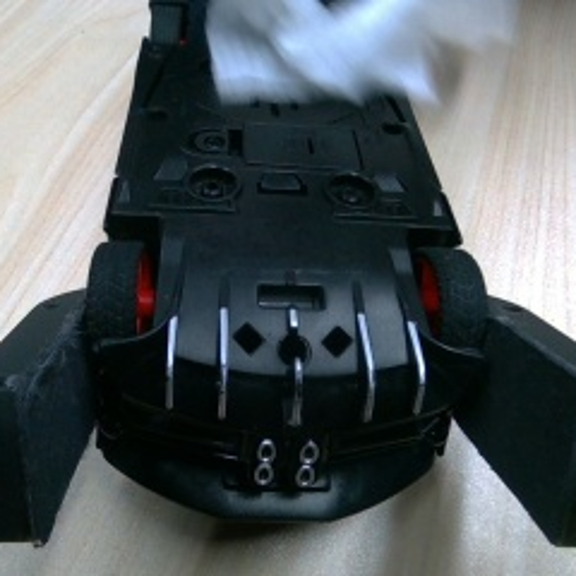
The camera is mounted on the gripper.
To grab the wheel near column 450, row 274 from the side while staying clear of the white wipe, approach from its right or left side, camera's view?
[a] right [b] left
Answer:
a
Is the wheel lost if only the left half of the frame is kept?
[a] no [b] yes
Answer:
b
